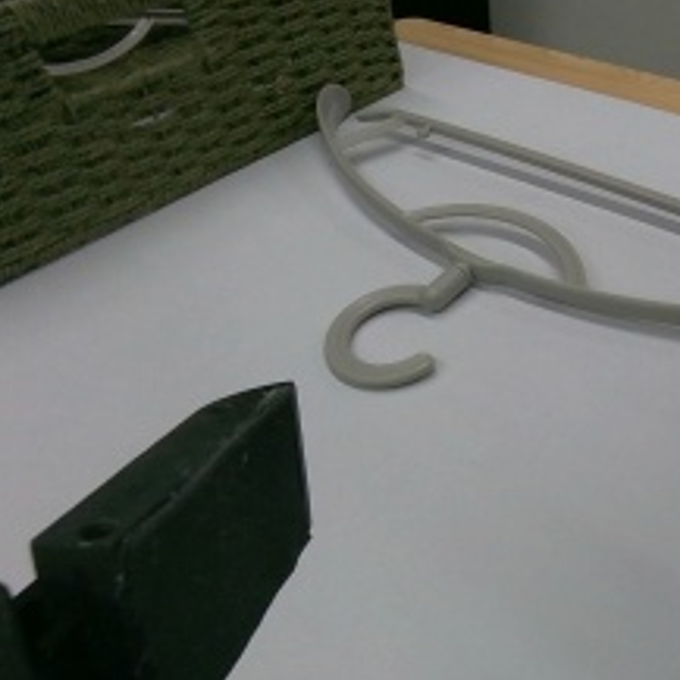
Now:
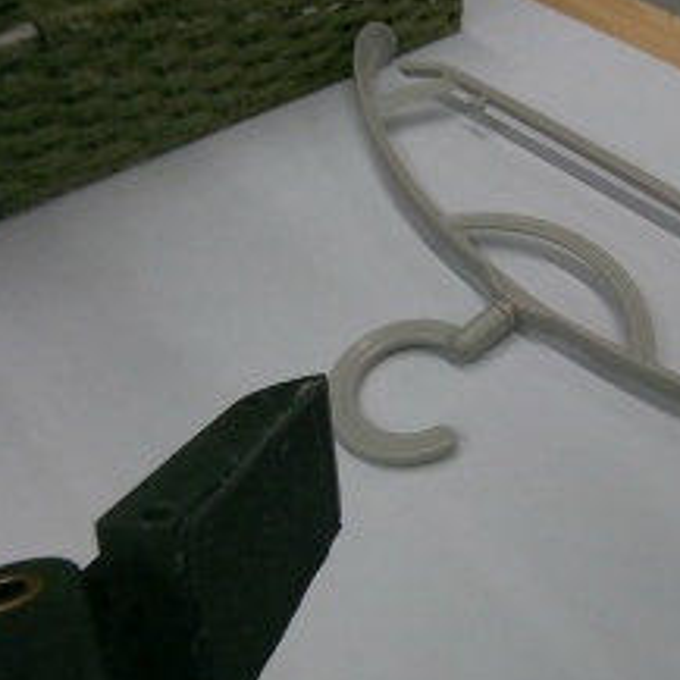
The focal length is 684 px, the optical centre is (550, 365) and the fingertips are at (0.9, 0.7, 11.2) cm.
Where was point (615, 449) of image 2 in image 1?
[562, 353]
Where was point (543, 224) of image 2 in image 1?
[486, 207]
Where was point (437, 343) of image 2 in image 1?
[410, 300]
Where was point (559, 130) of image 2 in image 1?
[494, 141]
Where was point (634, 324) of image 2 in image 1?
[568, 265]
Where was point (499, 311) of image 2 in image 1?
[458, 270]
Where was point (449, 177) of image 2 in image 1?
[405, 187]
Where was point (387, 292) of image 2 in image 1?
[363, 275]
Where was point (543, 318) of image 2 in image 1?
[494, 270]
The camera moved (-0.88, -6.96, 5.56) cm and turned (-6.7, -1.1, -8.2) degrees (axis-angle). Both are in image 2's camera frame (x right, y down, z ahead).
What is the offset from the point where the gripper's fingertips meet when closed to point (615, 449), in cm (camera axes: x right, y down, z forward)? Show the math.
Match in image 1: (562, 353)
Lens distortion: small
Corrected for the turn = (562, 353) rotated by (6.7, 1.1, 8.2) degrees = (583, 276)
Disparity in y = 276 − 449 = -173 px
Pixels from centre = 276 − 365 = -89 px
Depth = (focal length × move down − pixels from centre × move ahead) ÷ disparity = (684 × (-6.96) − (-89) × 5.56) ÷ (-173) = (-4760.64 − (-494.84)) ÷ (-173) = -4265.8 ÷ (-173) = 24.7 cm
Right of the camera = (x − centre x) × depth ÷ focal length = (615 − 550) × 24.7 ÷ 684 = 2.3 cm
Down from the camera = (y − centre y) × depth ÷ focal length = (449 − 365) × 24.7 ÷ 684 = 3.0 cm
Offset = (right, down, depth) − fingertips = (2.3, 3.0, 24.7) − (0.9, 0.7, 11.2) = (1.4, 2.3, 13.5) cm
Is that point where the fingertips would close? no
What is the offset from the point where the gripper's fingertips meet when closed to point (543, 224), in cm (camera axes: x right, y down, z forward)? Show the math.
Match in image 1: (486, 207)
Lens distortion: small
Corrected for the turn = (486, 207) rotated by (6.7, 1.1, 8.2) degrees = (527, 114)
Disparity in y = 114 − 224 = -110 px
Pixels from centre = 114 − 365 = -251 px
Depth = (focal length × move down − pixels from centre × move ahead) ÷ disparity = (684 × (-6.96) − (-251) × 5.56) ÷ (-110) = (-4760.64 − (-1395.56)) ÷ (-110) = -3365.08 ÷ (-110) = 30.6 cm
Right of the camera = (x − centre x) × depth ÷ focal length = (543 − 550) × 30.6 ÷ 684 = -0.3 cm
Down from the camera = (y − centre y) × depth ÷ focal length = (224 − 365) × 30.6 ÷ 684 = -6.3 cm
Offset = (right, down, depth) − fingertips = (-0.3, -6.3, 30.6) − (0.9, 0.7, 11.2) = (-1.2, -7.0, 19.4) cm
Is that point where the fingertips would close? no
